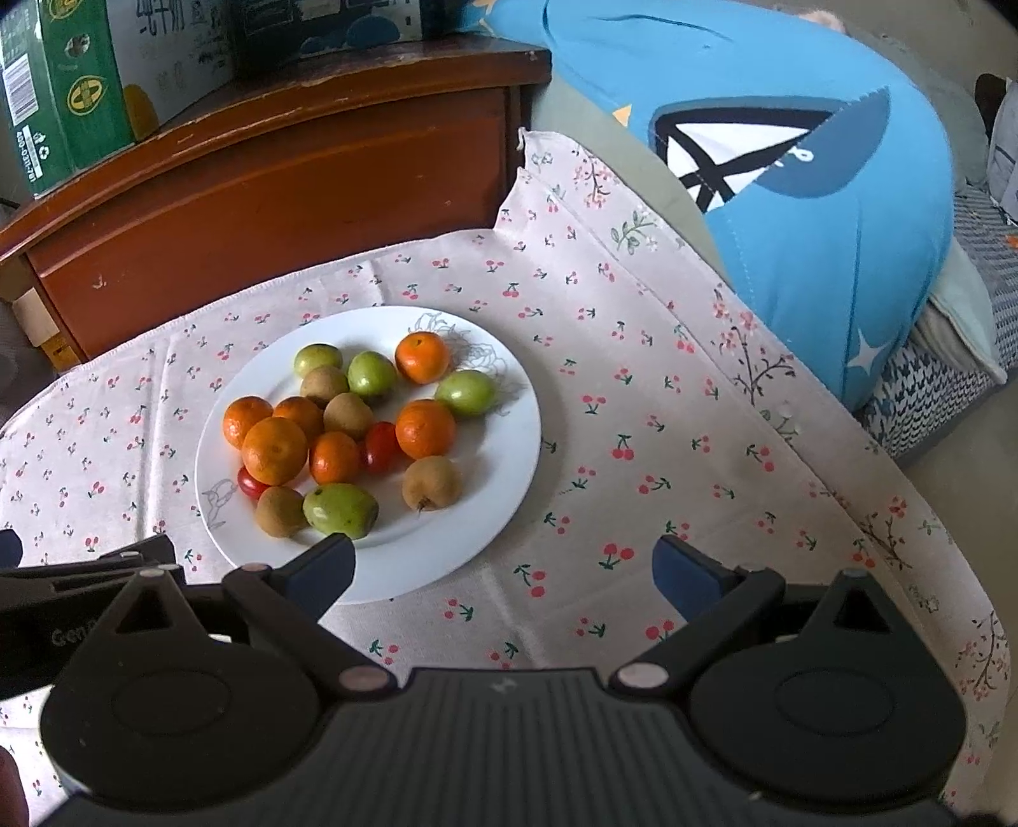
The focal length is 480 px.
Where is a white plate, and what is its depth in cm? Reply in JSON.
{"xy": [408, 549], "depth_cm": 21.9}
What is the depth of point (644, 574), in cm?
21.4
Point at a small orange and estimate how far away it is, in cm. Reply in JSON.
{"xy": [422, 354], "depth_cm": 27.4}
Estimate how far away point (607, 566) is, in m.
0.219
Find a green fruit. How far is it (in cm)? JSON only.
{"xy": [337, 506], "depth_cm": 21.1}
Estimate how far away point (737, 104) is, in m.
0.158
